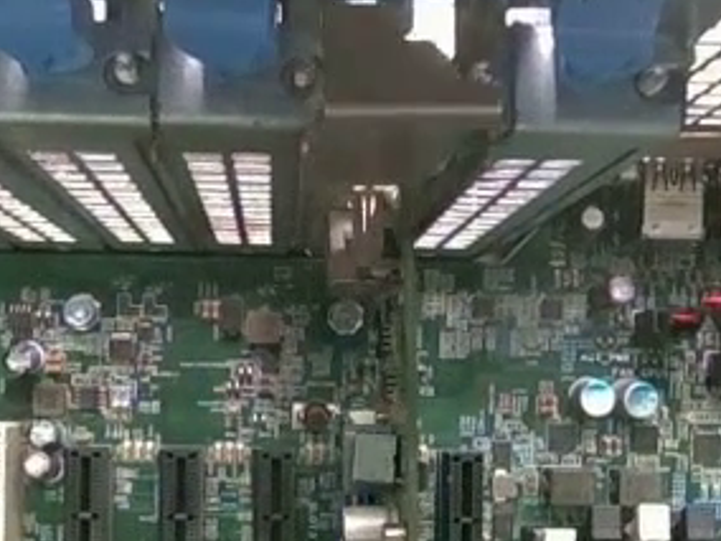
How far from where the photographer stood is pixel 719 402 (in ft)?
0.749

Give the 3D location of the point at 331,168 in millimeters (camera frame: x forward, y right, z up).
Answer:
(140, -4, 14)

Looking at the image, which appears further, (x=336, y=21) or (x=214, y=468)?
(x=214, y=468)

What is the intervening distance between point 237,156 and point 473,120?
32mm

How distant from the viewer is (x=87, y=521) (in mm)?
210

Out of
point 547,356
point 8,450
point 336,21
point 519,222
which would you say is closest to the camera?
point 336,21

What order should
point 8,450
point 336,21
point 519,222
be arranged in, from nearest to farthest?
point 336,21, point 519,222, point 8,450

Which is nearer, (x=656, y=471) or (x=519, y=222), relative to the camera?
(x=519, y=222)

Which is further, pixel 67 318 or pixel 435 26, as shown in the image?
pixel 67 318

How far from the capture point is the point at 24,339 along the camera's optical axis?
0.713 feet

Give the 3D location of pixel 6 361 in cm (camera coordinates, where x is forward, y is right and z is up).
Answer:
(20.9, -7.5, -1.9)

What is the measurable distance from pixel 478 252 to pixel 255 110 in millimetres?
108

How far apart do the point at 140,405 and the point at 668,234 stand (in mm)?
119

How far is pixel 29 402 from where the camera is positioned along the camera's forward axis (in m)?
0.216

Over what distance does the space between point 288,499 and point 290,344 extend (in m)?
0.034

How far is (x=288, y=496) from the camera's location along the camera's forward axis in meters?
0.213

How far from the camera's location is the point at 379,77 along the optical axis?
119 millimetres

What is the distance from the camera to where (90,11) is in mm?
112

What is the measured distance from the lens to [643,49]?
0.112 m

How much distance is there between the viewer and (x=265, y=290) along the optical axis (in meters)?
0.224

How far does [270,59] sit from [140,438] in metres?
0.125

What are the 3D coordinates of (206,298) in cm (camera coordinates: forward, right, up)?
(22.2, -3.4, -0.6)

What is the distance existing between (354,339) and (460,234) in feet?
0.136
